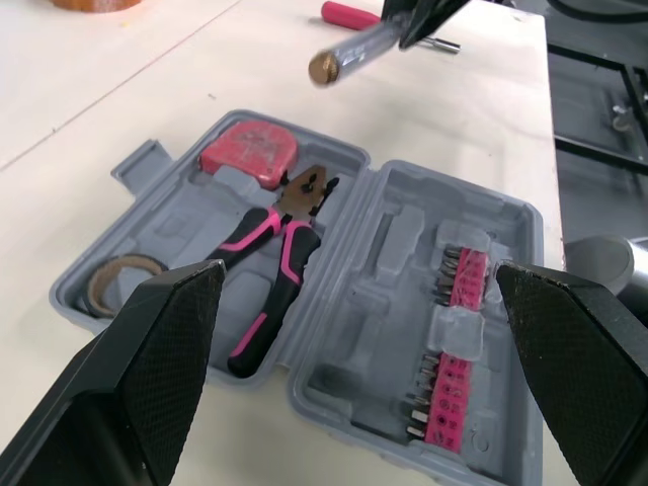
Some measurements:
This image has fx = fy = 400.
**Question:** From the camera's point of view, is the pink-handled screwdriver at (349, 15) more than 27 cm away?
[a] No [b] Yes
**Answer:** [b]

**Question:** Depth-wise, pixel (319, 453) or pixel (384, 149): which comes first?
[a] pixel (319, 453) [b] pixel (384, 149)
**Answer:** [a]

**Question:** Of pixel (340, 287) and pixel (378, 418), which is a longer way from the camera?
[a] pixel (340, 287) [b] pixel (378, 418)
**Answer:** [a]

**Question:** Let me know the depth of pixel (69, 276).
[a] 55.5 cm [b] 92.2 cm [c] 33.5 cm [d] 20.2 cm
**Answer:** [d]

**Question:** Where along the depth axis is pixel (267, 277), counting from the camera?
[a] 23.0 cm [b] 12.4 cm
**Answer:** [a]

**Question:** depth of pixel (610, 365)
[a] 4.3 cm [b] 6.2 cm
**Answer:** [b]

